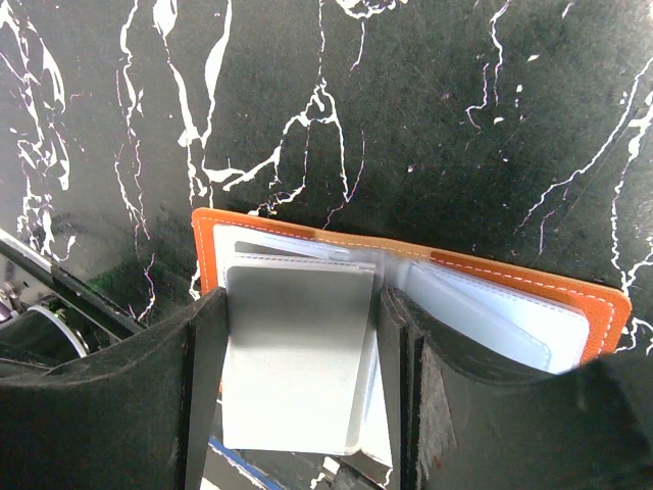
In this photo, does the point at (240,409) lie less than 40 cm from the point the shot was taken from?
yep
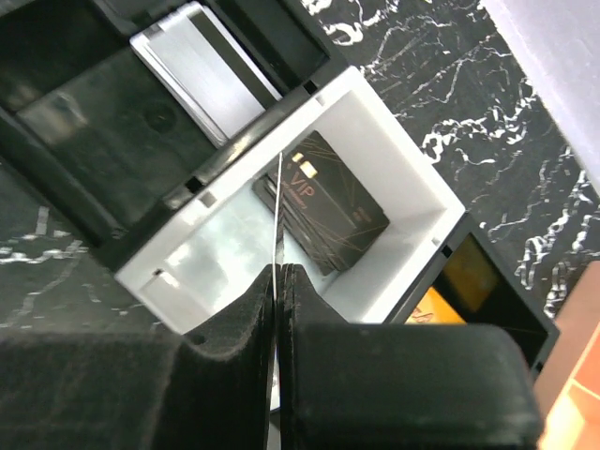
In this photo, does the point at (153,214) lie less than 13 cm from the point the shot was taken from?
nope
